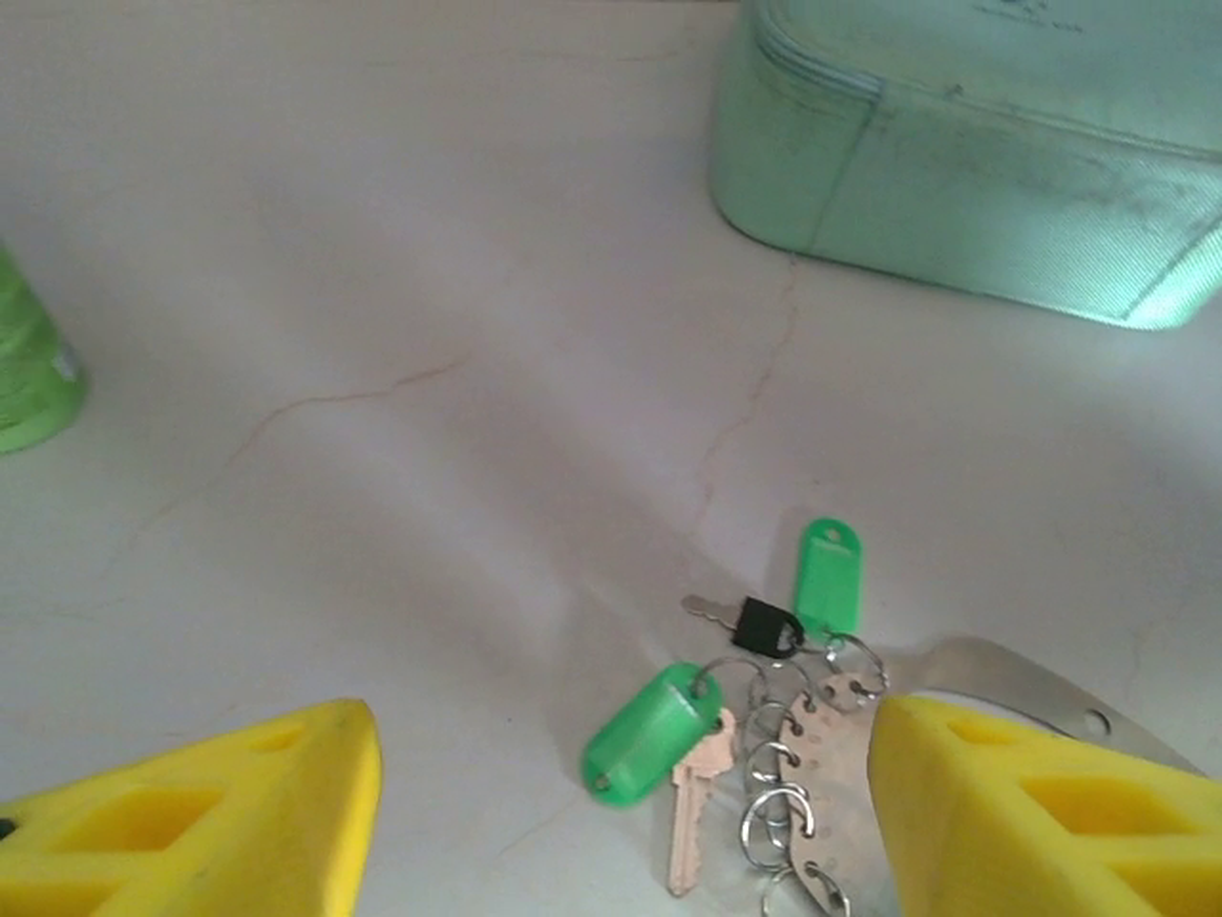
**Question:** How long is the green key tag at [634, 753] in actual size?
A. 0.9in
B. 1.9in
**Answer:** B.

**Question:** To pick up the green key tag at [634, 753], how wide is it across?
A. 1.8in
B. 0.8in
**Answer:** B.

**Question:** Find the distance between the green cylinder at [41, 373] and the camera.
A. 9.2in
B. 6.0in
**Answer:** A.

